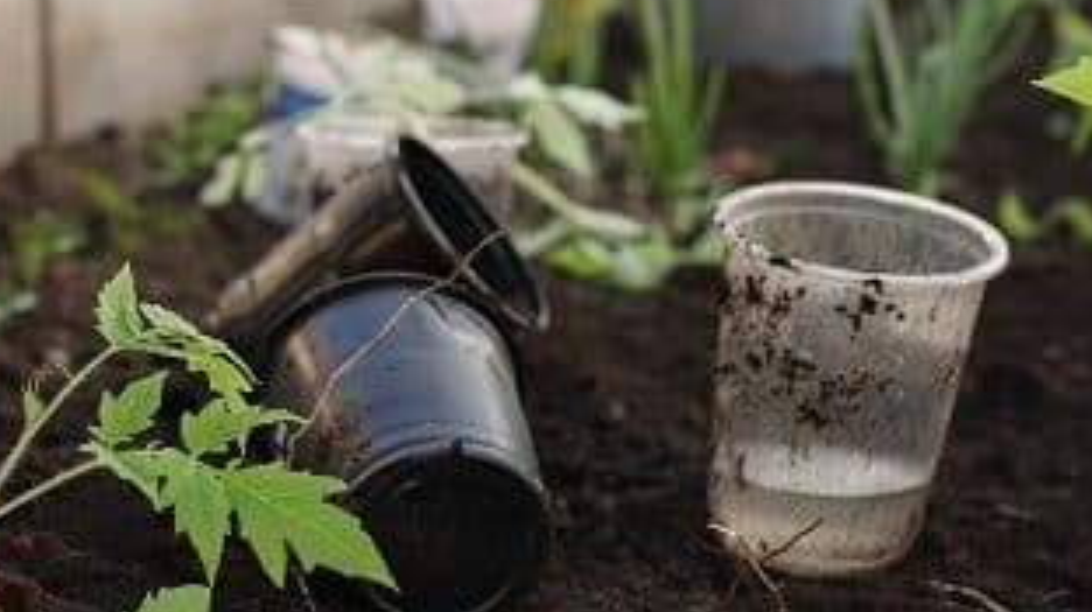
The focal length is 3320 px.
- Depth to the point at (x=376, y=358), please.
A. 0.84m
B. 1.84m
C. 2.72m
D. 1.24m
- D. 1.24m
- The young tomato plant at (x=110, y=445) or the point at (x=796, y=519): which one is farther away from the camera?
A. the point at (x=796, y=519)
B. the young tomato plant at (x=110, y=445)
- A. the point at (x=796, y=519)
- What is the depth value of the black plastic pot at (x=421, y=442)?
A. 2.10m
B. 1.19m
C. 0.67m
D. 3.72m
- B. 1.19m
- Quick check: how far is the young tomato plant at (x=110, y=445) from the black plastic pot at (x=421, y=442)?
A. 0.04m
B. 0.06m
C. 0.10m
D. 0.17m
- D. 0.17m
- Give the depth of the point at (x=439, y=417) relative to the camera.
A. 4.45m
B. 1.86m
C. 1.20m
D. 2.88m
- C. 1.20m
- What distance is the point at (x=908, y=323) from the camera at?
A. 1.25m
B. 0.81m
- A. 1.25m
